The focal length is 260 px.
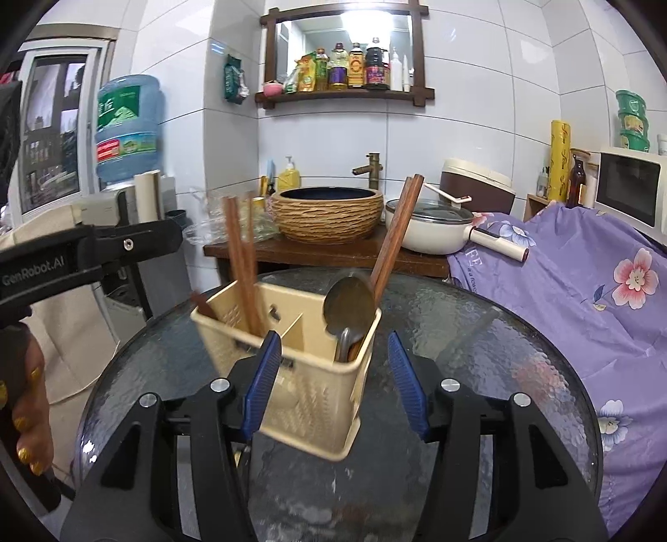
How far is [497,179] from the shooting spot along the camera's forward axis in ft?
2.462

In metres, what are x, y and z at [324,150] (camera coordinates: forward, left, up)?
(1.036, 0.036, 0.515)

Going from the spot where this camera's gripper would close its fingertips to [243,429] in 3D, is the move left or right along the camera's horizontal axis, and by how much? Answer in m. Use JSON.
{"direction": "left", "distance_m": 0.028}

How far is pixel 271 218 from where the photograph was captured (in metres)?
0.868

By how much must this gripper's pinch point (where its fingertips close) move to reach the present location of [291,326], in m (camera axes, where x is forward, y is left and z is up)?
(0.085, 0.037, -0.013)

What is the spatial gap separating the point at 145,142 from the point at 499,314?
1128 millimetres

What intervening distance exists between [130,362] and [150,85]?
878mm

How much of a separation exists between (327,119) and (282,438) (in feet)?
3.658

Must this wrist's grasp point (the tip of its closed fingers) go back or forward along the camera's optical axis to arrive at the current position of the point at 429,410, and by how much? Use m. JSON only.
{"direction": "back", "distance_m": 0.060}

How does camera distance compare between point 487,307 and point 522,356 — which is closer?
point 522,356

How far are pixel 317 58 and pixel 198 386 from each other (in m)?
1.148

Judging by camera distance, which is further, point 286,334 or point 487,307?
point 487,307

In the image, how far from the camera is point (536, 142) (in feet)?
2.590

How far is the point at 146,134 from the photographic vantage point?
0.610m

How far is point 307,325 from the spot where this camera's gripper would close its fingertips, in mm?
102

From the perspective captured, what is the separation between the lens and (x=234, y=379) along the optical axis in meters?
0.082

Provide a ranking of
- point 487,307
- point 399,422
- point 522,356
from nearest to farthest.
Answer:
point 399,422, point 522,356, point 487,307

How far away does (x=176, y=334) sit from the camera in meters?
0.388

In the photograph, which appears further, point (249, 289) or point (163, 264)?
point (163, 264)

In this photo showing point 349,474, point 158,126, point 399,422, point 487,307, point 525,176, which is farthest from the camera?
point 525,176

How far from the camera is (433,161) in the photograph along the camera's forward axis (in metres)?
0.960

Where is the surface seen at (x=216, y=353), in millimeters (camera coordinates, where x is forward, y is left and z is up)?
(197, 101, -73)

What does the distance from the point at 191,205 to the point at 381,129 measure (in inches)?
31.97

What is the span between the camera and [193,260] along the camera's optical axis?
91.4cm

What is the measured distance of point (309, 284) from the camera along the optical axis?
0.573 meters

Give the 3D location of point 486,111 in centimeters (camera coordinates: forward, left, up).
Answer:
(80.7, -66.2, 68.1)

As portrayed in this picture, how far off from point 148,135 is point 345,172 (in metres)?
0.819
